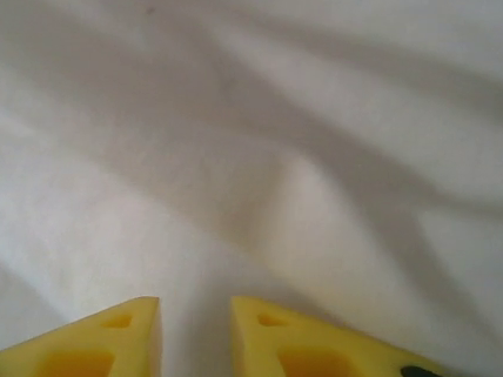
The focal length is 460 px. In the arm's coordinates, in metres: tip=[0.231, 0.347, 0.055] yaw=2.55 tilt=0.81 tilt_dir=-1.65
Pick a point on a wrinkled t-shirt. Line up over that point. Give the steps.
Wrinkled t-shirt: at (205, 75)
Where the gripper would land: (261, 302)
Offset right in the image ≈ -0.015 m
Offset up in the image ≈ 0.069 m
Image right, in the arm's axes = (cos(yaw), sin(yaw)) = (cos(2.55), sin(2.55)) = (-0.830, 0.558)
Image up, in the arm's axes = (-sin(yaw), cos(yaw)) = (-0.558, -0.830)
Move = offset right · image right + offset up · image up = -0.015 · (-0.830, 0.558) + 0.069 · (-0.558, -0.830) = (-0.026, -0.066) m
Target = tip + move = (0.231, 0.347) + (-0.026, -0.066) = (0.205, 0.281) m
Distance to move = √((-0.026)² + (-0.066)²) = 0.071 m
Lined up before moving (within 0.02 m)? 0.071 ≥ 0.02, so no
